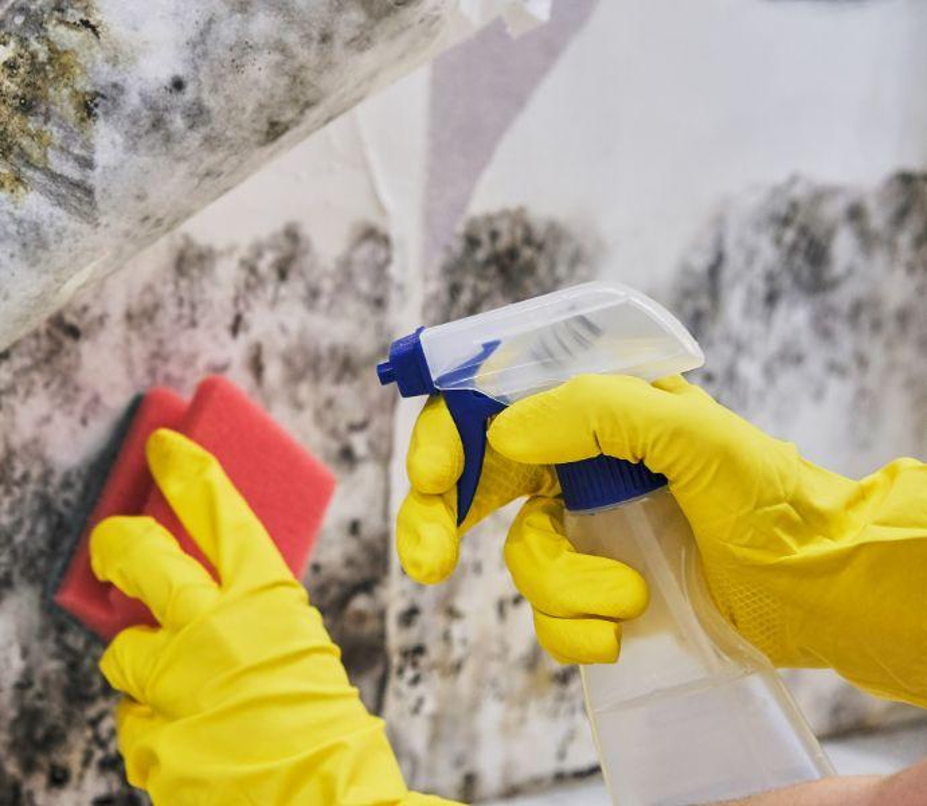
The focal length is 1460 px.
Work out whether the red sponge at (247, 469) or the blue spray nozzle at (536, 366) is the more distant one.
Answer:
The red sponge
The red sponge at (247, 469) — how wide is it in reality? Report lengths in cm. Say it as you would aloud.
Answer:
Ten centimetres
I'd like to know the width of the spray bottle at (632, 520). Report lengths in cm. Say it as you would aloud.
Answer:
Eight centimetres
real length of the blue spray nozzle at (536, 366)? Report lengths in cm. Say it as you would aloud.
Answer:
Eleven centimetres
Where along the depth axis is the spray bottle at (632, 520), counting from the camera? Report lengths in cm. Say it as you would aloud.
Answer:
Fifty centimetres
